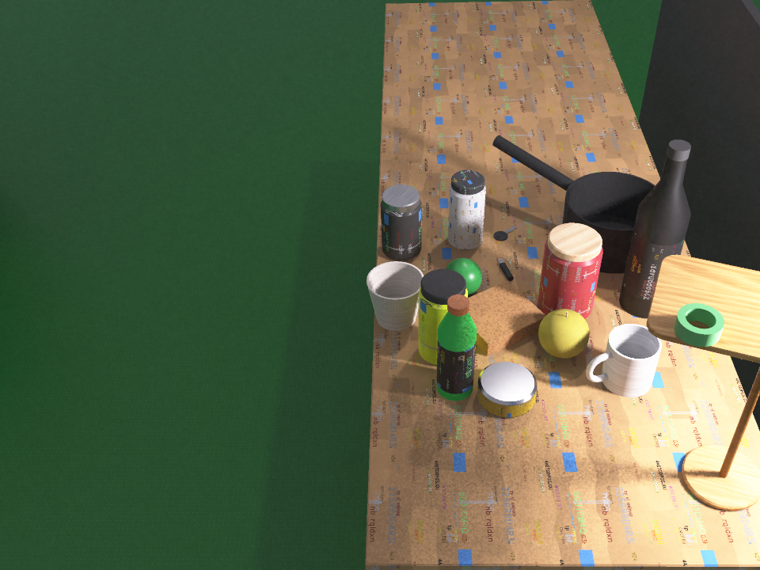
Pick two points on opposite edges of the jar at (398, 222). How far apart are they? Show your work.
True size ≈ 6.8 cm
Edge pixels: (381, 222), (421, 222)
Apparent size = 421 − 381 = 40 px
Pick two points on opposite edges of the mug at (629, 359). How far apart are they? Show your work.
True size ≈ 7.6 cm
Edge pixels: (606, 348), (654, 372)
Apparent size = √((654 − 606)² + (372 − 348)²) = 54 px
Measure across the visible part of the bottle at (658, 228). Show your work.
True size ≈ 7.4 cm
Edge pixels: (635, 222), (685, 235)
Apparent size = √((685 − 635)² + (235 − 222)²) = 52 px
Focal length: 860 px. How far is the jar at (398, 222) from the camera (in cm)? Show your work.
Depth = focal length × true size ÷ apparent size = 860 × 6.8 ÷ 40 = 146.2 cm
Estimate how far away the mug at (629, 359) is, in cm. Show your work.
Depth = focal length × true size ÷ apparent size = 860 × 7.6 ÷ 54 = 121.0 cm
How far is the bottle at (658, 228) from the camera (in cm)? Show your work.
Depth = focal length × true size ÷ apparent size = 860 × 7.4 ÷ 52 = 122.4 cm
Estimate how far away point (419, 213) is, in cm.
145.7
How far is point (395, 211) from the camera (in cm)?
143.6
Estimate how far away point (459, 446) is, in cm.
120.3
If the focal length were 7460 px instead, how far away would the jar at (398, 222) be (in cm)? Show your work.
Depth = focal length × true size ÷ apparent size = 7460 × 6.8 ÷ 40 = 1268.2 cm
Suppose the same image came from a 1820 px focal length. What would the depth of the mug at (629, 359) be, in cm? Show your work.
Depth = focal length × true size ÷ apparent size = 1820 × 7.6 ÷ 54 = 256.1 cm
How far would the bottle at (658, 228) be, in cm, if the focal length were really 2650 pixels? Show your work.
Depth = focal length × true size ÷ apparent size = 2650 × 7.4 ÷ 52 = 377.1 cm
